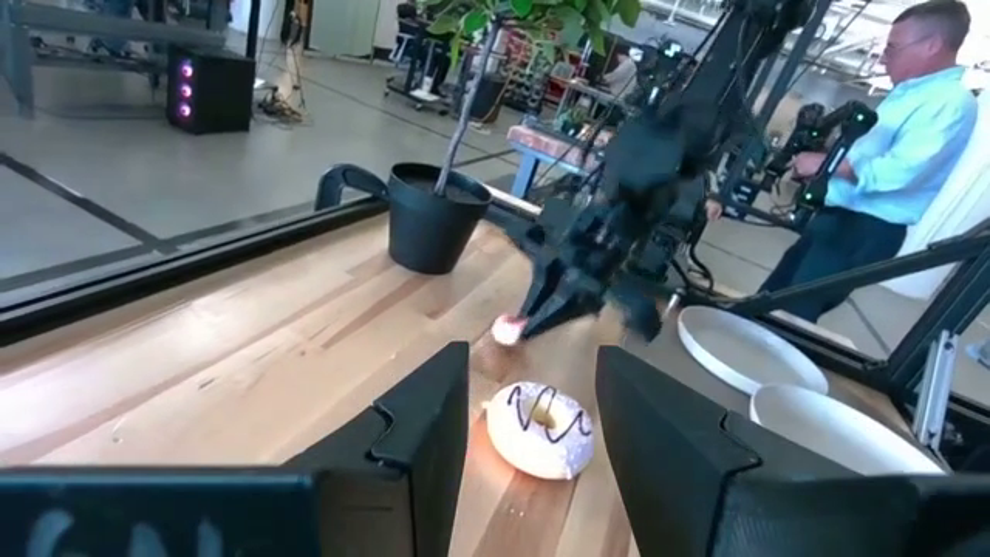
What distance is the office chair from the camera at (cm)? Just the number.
470.5
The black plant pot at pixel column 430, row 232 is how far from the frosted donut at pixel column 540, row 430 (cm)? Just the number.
27.8
